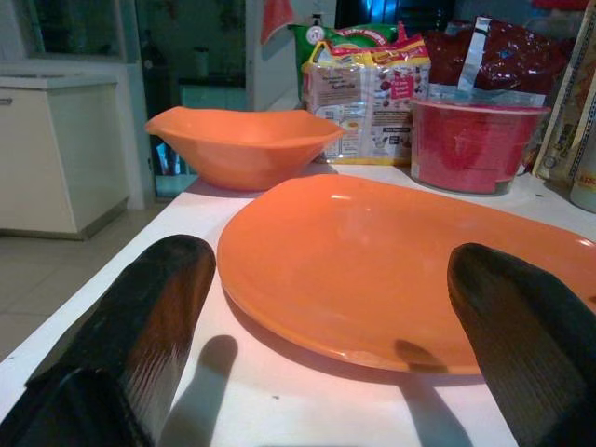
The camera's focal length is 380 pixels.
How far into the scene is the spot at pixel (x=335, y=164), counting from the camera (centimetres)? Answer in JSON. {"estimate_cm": 47.0}
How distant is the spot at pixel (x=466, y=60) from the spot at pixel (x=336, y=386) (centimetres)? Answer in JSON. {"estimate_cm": 40.8}
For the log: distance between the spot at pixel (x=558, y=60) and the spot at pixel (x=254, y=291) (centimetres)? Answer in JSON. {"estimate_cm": 44.1}
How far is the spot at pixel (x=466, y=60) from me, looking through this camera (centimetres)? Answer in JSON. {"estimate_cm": 42.1}
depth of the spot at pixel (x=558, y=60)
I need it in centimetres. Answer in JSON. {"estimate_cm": 41.1}
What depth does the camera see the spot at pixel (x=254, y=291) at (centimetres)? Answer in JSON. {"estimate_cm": 17.6}
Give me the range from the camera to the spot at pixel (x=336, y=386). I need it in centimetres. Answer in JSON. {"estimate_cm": 14.7}
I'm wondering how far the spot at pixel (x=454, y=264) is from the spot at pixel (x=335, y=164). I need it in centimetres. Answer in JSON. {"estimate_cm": 38.1}
